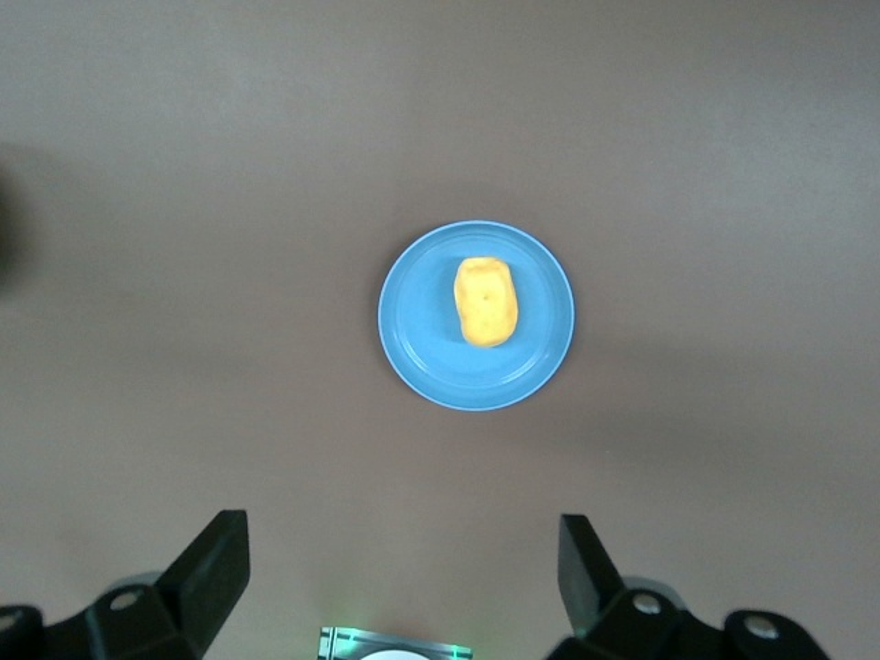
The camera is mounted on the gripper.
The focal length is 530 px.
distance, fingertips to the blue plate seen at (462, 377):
409 mm
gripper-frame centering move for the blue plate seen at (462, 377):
Right 35 mm, down 36 mm
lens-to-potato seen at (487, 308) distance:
503 mm
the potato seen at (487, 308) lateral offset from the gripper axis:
Right 55 mm
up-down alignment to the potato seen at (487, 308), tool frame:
Up 42 mm
